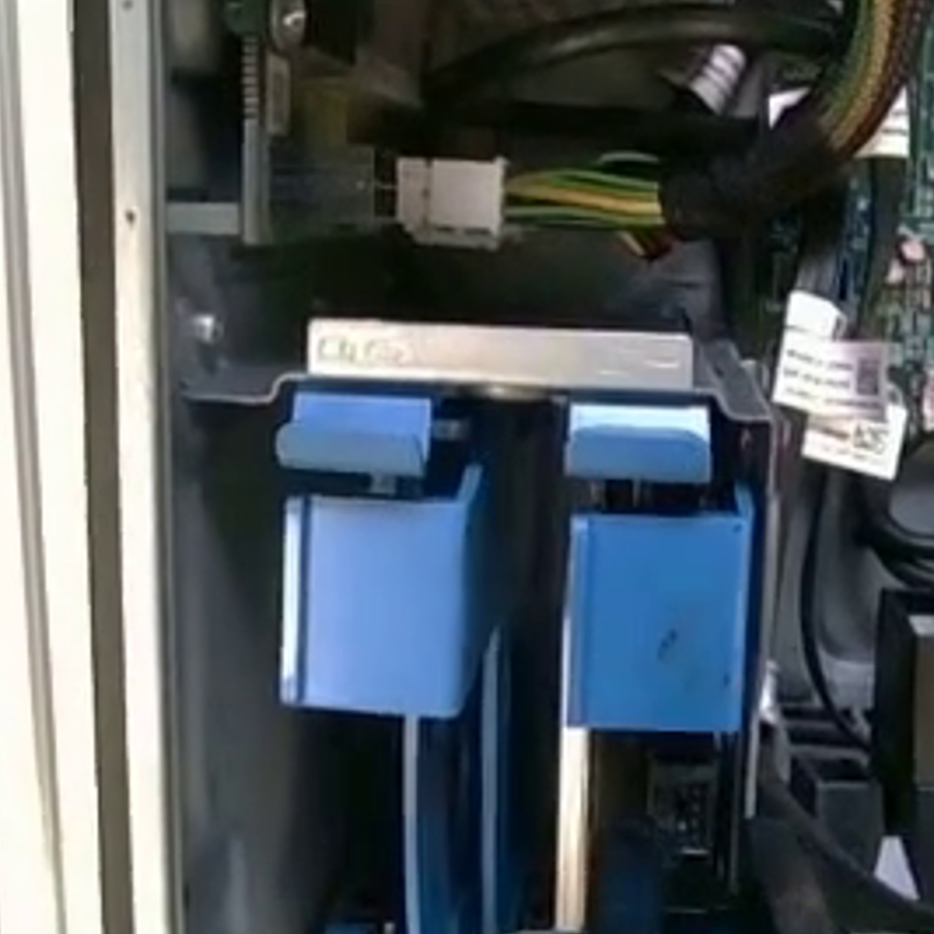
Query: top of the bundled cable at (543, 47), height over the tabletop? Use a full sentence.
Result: The top of the bundled cable at (543, 47) is 4.0 inches above the tabletop.
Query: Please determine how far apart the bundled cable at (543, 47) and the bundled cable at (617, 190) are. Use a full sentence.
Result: The 3D distance between the bundled cable at (543, 47) and the bundled cable at (617, 190) comes to 1.0 inches.
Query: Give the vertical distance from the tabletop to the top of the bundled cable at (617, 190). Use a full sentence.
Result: Measured up from the tabletop, the highest point of the bundled cable at (617, 190) is at 3.8 inches.
